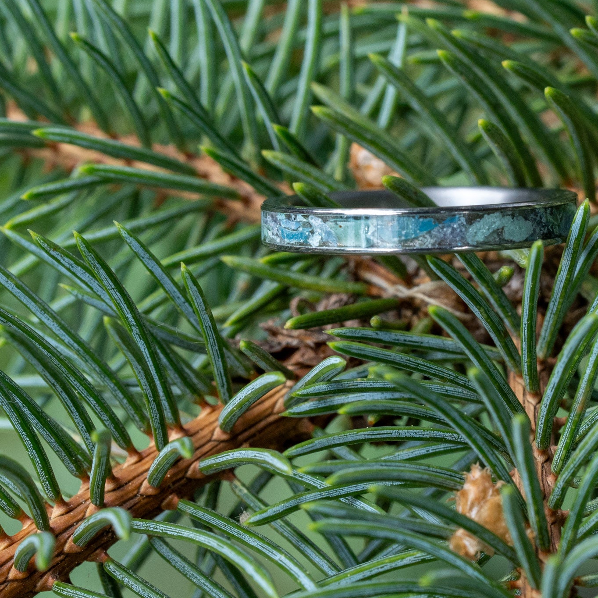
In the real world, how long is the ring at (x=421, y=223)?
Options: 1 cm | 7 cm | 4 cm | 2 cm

2 cm

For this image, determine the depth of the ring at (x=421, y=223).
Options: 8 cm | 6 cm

8 cm

